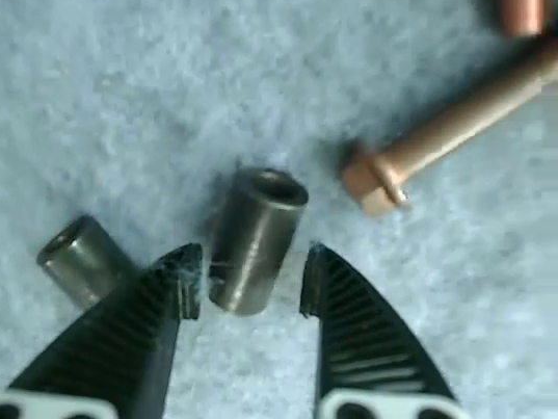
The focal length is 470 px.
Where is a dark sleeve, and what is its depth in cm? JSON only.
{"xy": [257, 232], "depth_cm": 10.7}
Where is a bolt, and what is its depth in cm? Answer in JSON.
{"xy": [445, 134], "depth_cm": 10.2}
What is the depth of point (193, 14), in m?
0.103
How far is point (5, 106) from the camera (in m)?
0.113
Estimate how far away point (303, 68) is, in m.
0.107
